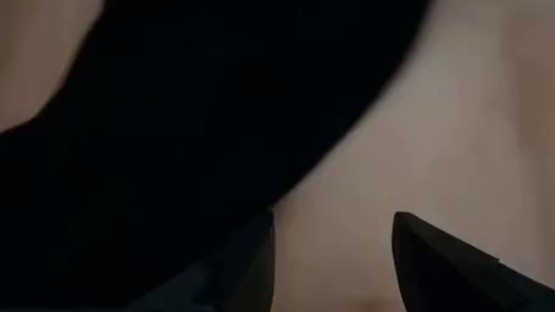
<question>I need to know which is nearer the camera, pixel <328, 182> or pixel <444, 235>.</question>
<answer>Pixel <444, 235>.</answer>
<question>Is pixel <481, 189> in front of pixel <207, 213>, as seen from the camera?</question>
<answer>Yep.</answer>
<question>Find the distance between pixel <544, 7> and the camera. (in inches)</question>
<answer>8 inches.</answer>
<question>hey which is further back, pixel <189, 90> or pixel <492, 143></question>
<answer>Pixel <189, 90>.</answer>
